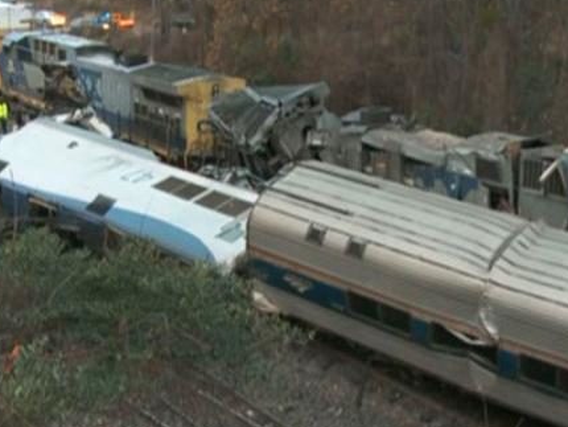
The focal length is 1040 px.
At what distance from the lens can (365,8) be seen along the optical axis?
105 feet

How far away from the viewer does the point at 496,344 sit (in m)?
12.3

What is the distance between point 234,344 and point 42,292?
178cm

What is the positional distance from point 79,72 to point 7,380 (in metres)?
22.4

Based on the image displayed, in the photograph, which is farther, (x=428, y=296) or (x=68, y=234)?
(x=68, y=234)

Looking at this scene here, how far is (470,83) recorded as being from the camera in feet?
92.8

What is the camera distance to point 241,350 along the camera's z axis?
30.7 feet

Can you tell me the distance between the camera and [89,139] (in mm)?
20591

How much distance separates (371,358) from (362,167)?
7.73 metres

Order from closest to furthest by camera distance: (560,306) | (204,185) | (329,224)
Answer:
(560,306) < (329,224) < (204,185)

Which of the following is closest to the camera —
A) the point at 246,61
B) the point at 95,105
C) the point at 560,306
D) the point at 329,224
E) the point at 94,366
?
the point at 94,366

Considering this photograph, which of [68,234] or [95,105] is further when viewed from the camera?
[95,105]

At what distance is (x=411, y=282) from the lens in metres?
13.1

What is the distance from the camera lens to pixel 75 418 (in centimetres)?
770

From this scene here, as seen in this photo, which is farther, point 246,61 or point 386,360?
point 246,61

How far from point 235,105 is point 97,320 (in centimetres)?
1466

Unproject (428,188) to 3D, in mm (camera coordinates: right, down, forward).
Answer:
(2794, -484, 20259)

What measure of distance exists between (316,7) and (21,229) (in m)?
17.8

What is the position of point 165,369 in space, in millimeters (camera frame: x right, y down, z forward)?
(-1026, 1353, 9026)

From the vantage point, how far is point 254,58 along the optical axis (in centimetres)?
3366

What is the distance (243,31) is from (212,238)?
19728 millimetres

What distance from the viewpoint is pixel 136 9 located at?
163 feet

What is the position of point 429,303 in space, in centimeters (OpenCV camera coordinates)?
(180, 111, 1291)
